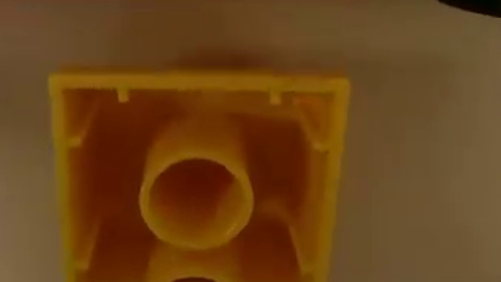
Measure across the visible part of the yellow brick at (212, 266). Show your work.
Actual size ≈ 3.2 cm
Opposite edges: (65, 266), (328, 266)
Size in pixels = 328 - 65 = 263 px
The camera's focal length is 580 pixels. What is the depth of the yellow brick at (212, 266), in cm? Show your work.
Depth = focal length · actual size / size in pixels = 580 · 3.2 / 263 = 7.1 cm
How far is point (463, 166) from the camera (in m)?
0.096
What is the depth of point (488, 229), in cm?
10.0
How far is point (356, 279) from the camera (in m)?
0.103
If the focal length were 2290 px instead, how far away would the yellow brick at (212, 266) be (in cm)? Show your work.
Depth = focal length · actual size / size in pixels = 2290 · 3.2 / 263 = 27.9 cm
